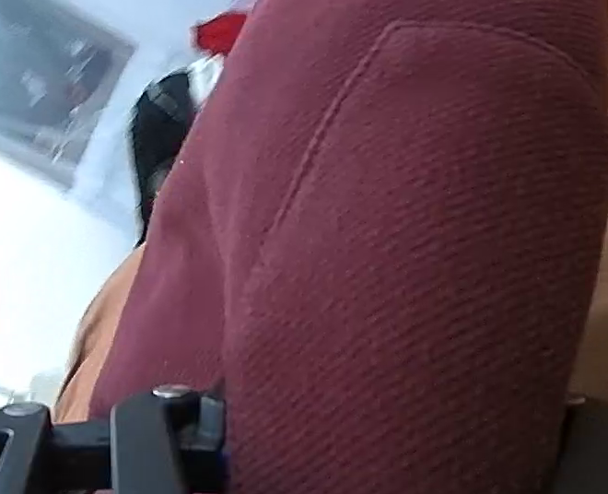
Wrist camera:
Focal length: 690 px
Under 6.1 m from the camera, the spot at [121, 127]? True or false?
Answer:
true
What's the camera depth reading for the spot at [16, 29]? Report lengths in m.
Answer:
2.54 m
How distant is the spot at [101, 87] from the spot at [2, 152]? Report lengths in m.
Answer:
0.54 m
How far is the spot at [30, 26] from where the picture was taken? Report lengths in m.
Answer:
2.59 m
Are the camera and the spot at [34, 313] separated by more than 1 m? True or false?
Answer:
true
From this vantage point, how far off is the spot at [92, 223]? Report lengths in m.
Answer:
2.48 m
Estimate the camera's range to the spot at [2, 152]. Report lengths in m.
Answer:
2.37 m
